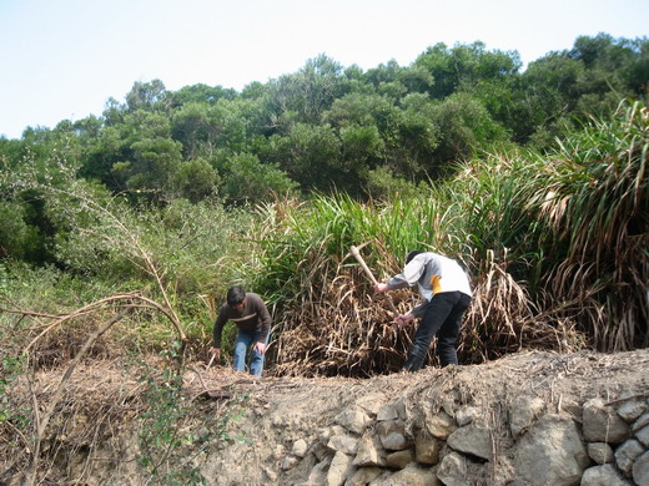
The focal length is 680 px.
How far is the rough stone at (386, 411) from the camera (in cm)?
478.7
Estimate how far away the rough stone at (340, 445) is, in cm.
489.5
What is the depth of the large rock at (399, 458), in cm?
460.2
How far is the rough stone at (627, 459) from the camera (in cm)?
368.8
